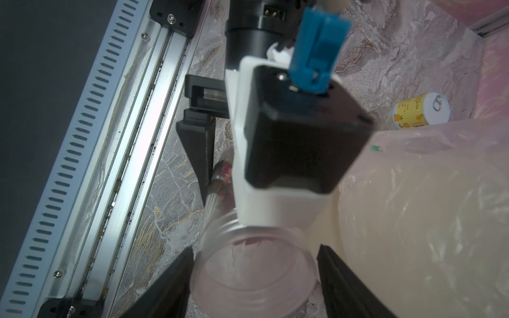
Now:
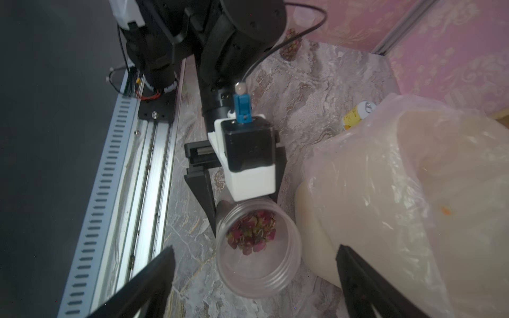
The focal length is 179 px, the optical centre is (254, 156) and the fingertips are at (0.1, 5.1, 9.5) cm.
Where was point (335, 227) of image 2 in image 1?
[362, 255]
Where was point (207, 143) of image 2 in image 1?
[221, 86]
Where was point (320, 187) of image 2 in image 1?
[356, 192]
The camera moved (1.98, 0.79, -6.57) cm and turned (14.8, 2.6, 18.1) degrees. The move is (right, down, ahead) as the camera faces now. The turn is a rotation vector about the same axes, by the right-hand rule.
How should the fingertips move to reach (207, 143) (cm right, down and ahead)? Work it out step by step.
In image 1: (221, 86)
Lens distortion: small
With the camera's turn undone = (221, 86) rotated by (-14.8, -2.6, -18.1) degrees = (202, 148)
Disparity in x = 202 - 207 = -5 px, too small to triangulate
Depth by eye ≈ 18.6 cm
Right of the camera ≈ -4.9 cm
Down from the camera ≈ -1.2 cm
Offset = (right, down, depth) - fingertips = (-4.9, -1.2, 18.6) - (0.1, 5.1, 9.5) = (-5.0, -6.3, 9.1) cm
Would the fingertips close on that exact spot? no
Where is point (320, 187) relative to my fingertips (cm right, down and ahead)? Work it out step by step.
In image 1: (356, 192)
Lens distortion: small
With the camera's turn undone = (356, 192) rotated by (-14.8, -2.6, -18.1) degrees = (365, 206)
Disparity in x = 365 - 320 = 45 px
Pixels from centre = 365 - 254 = 111 px
Depth = (focal length * move right - pixels from centre * move ahead) / disparity = (179 * 1.98 - 111 * (-6.57)) / 45 = (354.42 - (-729.27)) / 45 = 1083.69 / 45 = 24.1 cm
Right of the camera ≈ 8.8 cm
Down from the camera ≈ 4.0 cm
Offset = (right, down, depth) - fingertips = (8.8, 4.0, 24.1) - (0.1, 5.1, 9.5) = (8.7, -1.1, 14.6) cm
Would the fingertips close on that exact spot? no
